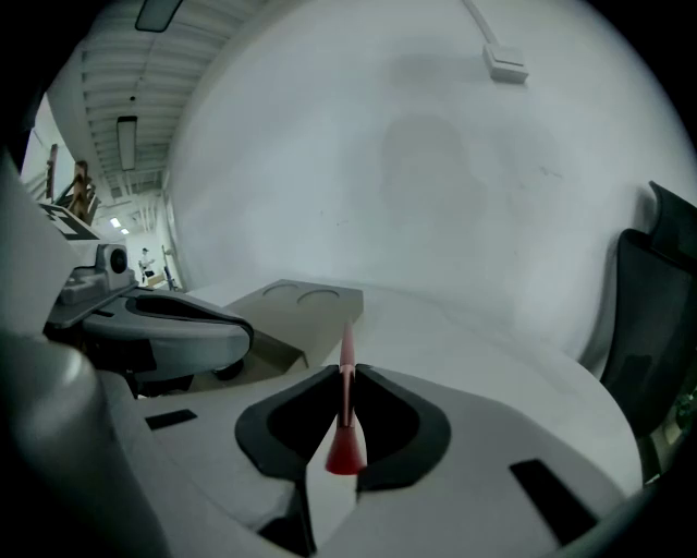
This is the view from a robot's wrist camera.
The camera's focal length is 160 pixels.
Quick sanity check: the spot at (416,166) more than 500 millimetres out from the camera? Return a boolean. False
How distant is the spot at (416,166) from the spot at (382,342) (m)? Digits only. 0.381
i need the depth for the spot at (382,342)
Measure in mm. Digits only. 254
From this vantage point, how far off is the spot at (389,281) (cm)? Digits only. 44.1
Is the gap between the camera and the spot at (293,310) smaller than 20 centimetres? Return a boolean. False
